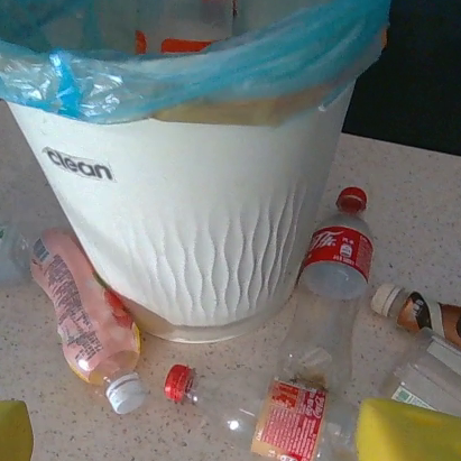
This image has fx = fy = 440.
- Looking at the front of a transparency of this image, is the pink bottle at (x=98, y=330) on the right or left of the red cap at (x=352, y=199)?
- Left
- Someone meant to say 'the left one' of the pink bottle at (x=98, y=330) and the red cap at (x=352, y=199), as the camera sees them, but said 'the right one' by mistake. Which did they intend, the red cap at (x=352, y=199) or the pink bottle at (x=98, y=330)?
- The pink bottle
